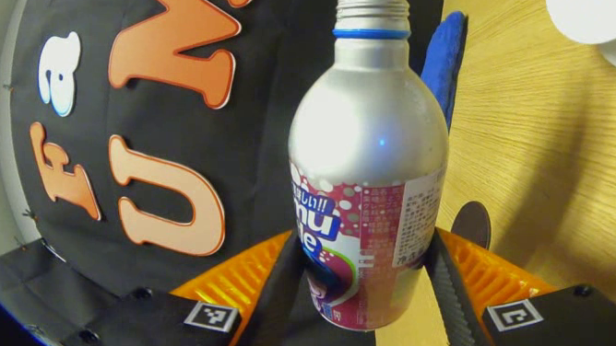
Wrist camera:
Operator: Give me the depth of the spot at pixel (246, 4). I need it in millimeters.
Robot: roughly 390mm
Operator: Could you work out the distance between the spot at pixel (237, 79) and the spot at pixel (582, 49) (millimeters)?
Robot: roughly 434mm
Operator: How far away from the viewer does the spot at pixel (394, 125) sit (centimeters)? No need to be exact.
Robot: roughly 8cm
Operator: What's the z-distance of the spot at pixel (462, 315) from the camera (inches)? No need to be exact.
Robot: roughly 3in
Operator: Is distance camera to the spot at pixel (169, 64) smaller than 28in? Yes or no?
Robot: yes
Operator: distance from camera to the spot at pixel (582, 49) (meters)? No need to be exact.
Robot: roughly 0.10m
